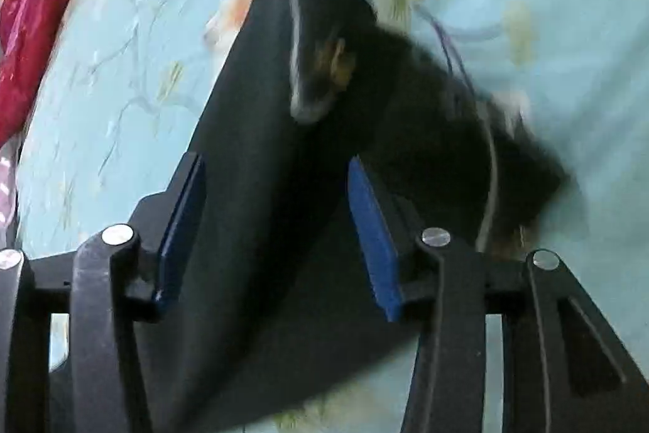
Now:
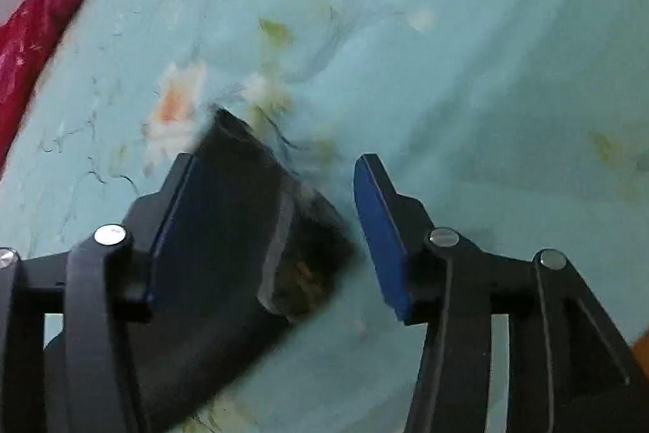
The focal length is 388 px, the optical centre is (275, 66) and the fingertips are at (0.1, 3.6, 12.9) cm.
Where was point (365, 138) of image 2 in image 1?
[582, 16]
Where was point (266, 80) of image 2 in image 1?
out of view
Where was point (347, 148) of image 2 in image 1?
[556, 37]
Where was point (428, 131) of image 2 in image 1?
out of view
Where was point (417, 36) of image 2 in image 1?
out of view
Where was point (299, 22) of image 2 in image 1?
out of view
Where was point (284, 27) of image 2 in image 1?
out of view
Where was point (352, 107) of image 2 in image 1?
out of view
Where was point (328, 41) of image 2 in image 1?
out of view
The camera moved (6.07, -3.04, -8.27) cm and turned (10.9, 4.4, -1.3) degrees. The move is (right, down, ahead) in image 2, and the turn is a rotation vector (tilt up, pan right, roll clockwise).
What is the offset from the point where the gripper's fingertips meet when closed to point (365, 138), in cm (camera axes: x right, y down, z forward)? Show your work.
Match in image 1: (582, 16)
Lens distortion: too large to triangulate
Depth by eye ≈ 21.2 cm
Right of the camera ≈ 5.1 cm
Down from the camera ≈ 4.1 cm
Offset = (right, down, depth) - fingertips = (5.1, 4.1, 21.2) - (0.1, 3.6, 12.9) = (5.0, 0.5, 8.3) cm
Between the fingers? no
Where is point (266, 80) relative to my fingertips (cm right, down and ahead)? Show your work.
Match in image 1: out of view, so can't triangulate
Depth by eye ≈ 29.3 cm
Right of the camera = (x - centre x) × depth / focal length = (266 - 275) × 29.3 / 388 = -0.7 cm
Down from the camera = (y - centre y) × depth / focal length = (80 - 66) × 29.3 / 388 = 1.1 cm
Offset = (right, down, depth) - fingertips = (-0.7, 1.1, 29.3) - (0.1, 3.6, 12.9) = (-0.8, -2.5, 16.4) cm
Between the fingers? no
